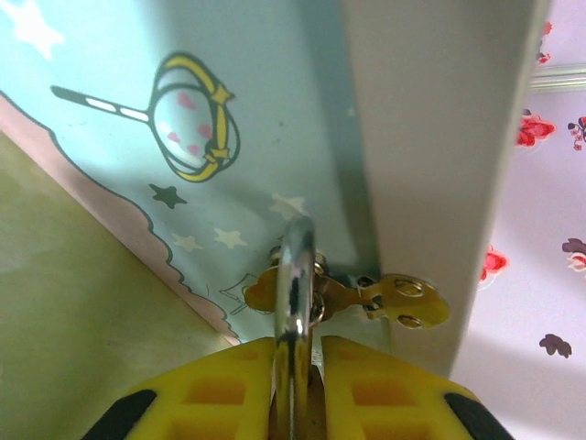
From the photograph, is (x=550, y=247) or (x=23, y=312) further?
(x=550, y=247)

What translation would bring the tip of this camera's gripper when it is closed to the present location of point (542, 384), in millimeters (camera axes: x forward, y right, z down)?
(461, 389, 227)

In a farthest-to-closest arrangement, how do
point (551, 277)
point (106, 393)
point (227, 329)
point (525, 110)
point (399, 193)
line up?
point (525, 110)
point (551, 277)
point (227, 329)
point (106, 393)
point (399, 193)

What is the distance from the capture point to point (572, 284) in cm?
58.8

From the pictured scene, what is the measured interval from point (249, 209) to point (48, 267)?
0.132 ft

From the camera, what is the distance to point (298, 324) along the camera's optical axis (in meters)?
0.067

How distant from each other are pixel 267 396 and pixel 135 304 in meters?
0.044

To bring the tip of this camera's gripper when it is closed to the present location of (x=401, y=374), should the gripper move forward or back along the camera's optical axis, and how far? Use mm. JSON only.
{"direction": "back", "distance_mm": 25}

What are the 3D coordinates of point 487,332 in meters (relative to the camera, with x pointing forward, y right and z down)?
(0.603, 0.329, 0.190)

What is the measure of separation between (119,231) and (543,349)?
27.15 inches

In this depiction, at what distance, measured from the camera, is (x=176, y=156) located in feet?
0.197

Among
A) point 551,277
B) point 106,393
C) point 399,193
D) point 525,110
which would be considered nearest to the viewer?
point 399,193

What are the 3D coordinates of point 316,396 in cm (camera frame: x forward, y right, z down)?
(7.8, 0.5, 3.8)

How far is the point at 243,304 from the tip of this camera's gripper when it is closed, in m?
0.017

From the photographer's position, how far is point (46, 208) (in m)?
0.067

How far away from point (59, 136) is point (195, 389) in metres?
0.052

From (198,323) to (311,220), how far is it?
2.62 inches

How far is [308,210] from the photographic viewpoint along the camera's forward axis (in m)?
0.064

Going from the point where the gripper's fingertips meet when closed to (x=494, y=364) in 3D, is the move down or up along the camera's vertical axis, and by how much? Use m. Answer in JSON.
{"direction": "down", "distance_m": 0.207}

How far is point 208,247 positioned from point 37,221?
3.2cm

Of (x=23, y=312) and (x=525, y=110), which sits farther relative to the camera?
(x=525, y=110)

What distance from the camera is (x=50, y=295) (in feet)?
0.226

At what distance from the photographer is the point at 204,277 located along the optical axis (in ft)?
0.299

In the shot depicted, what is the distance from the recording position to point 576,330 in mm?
566

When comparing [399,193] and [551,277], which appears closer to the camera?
[399,193]

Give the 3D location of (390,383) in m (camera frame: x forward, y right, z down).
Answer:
(0.070, 0.019, 0.032)

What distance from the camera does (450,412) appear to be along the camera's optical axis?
0.057 m
